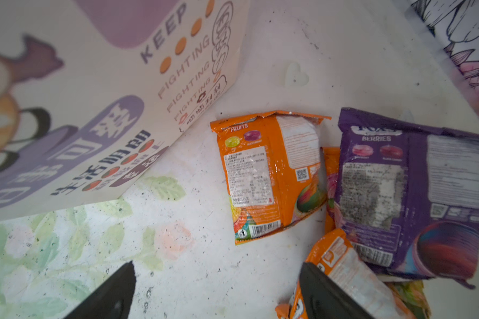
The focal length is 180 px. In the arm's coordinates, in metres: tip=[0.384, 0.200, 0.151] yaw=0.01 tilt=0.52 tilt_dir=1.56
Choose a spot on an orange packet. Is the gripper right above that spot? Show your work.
Orange packet: pixel (268, 144)
Spot straight below the gripper: (214, 217)
Gap right in the image: about 0.059 m
Gap up in the image: about 0.079 m
Image right, in the arm's axes = (cos(yaw), sin(yaw)) = (cos(0.01), sin(0.01)) = (1.000, 0.010)
Image up, in the arm's axes = (-sin(yaw), cos(yaw)) = (-0.010, 1.000)
Move = gap right * image right + gap up * image up = 0.059 * (1.000, 0.010) + 0.079 * (-0.010, 1.000) = (0.058, 0.080) m
Target = tip + move = (0.384, 0.200) + (0.058, 0.080) = (0.442, 0.280) m
Length of the move = sqrt(0.058^2 + 0.080^2) = 0.099 m
Lined up (within 0.02 m)? 0.099 >= 0.02, so no
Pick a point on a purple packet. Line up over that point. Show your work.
Purple packet: pixel (409, 196)
Spot straight below the gripper: (214, 217)
Gap right in the image: about 0.183 m
Gap up in the image: about 0.030 m
Image right, in the arm's axes = (cos(yaw), sin(yaw)) = (cos(0.01), sin(0.01)) = (1.000, 0.010)
Image up, in the arm's axes = (-sin(yaw), cos(yaw)) = (-0.010, 1.000)
Move = gap right * image right + gap up * image up = 0.183 * (1.000, 0.010) + 0.030 * (-0.010, 1.000) = (0.183, 0.032) m
Target = tip + move = (0.384, 0.200) + (0.183, 0.032) = (0.567, 0.232) m
Length of the move = sqrt(0.183^2 + 0.032^2) = 0.186 m
Lined up already (within 0.02 m)? 0.186 >= 0.02, so no
